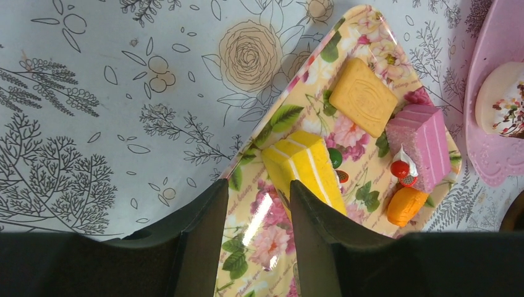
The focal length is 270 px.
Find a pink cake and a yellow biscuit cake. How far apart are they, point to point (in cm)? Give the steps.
Pink cake: at (415, 130), depth ≈ 18.9 cm
Yellow biscuit cake: at (363, 98), depth ≈ 18.3 cm
Offset across the image ≈ 4.6 cm
Depth offset = 18.9 - 18.3 = 0.6 cm
Distance = √(offset across the image² + depth offset²) = √(4.6² + 0.6²) = 4.6 cm
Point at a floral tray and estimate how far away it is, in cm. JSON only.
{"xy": [257, 264], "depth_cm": 19.4}
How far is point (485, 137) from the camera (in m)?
0.29
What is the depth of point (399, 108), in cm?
21.5
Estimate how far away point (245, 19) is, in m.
0.15
